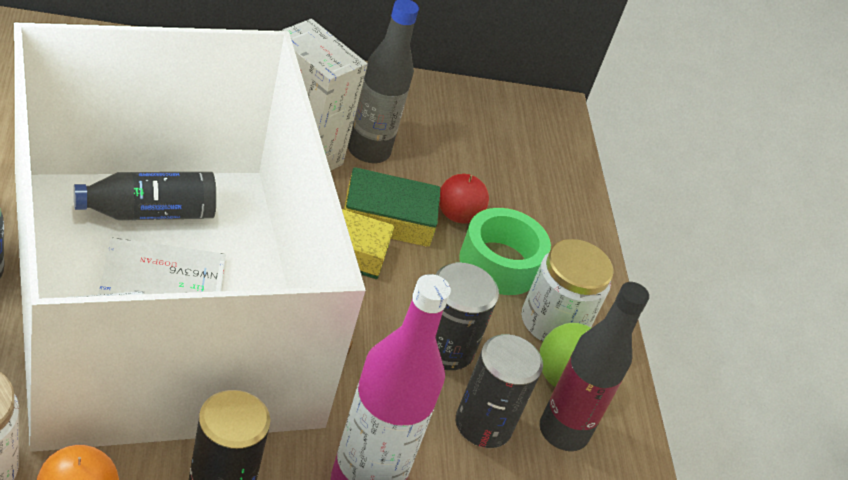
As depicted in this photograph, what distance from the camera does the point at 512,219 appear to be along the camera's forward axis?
1542 millimetres

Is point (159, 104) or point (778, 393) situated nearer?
point (159, 104)

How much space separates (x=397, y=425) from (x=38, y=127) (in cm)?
58.6

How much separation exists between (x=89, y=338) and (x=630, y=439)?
62.3 cm

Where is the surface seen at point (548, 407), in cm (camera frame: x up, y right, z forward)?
(-18.5, 13.7, 135.1)

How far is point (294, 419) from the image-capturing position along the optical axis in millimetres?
1280

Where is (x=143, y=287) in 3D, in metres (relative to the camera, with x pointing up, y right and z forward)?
(-0.053, -0.313, 1.368)

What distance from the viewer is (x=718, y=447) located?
2.332 meters

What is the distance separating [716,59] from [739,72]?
71 mm

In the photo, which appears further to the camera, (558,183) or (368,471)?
(558,183)

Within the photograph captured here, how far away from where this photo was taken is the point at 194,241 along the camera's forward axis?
1.449 m

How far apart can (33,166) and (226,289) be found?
0.281 meters

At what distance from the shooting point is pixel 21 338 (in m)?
1.298

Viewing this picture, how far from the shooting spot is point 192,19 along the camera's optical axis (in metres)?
1.718

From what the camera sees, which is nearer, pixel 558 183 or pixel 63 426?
pixel 63 426

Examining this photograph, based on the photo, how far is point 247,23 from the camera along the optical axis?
1729 mm

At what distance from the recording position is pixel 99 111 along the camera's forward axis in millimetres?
1421
